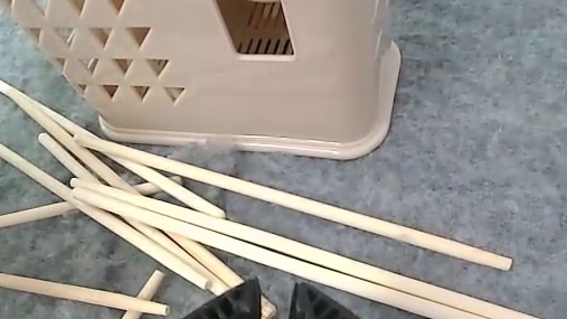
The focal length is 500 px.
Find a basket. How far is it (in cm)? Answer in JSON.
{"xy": [298, 92], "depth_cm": 18.9}
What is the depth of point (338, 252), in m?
0.194
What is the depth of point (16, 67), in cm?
29.0
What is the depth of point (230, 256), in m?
0.201
